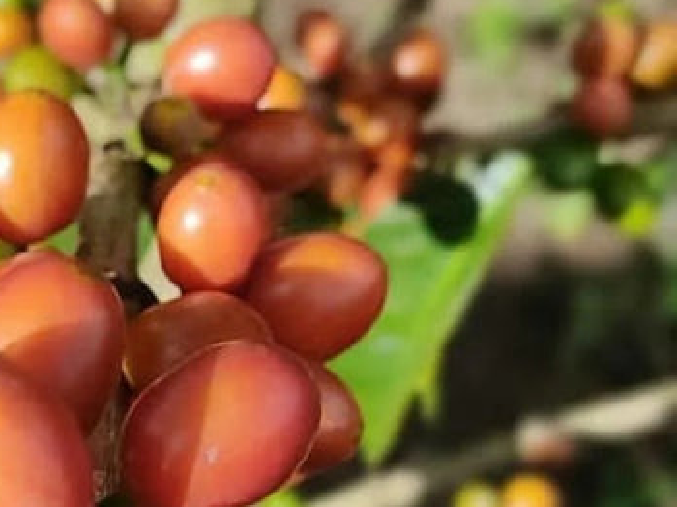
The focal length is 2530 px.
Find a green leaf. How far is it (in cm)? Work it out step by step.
Pixel: (424, 304)
Endpoints: (362, 451), (509, 153)
Size in the image = √((509 − 362)² + (451 − 153)²) = 332 px
True size ≈ 3.8 cm
Depth = focal length × true size / size in the image = 2530 × 3.8 / 332 = 29.0 cm
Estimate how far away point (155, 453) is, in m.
0.172
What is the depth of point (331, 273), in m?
0.193
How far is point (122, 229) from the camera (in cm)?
20.7
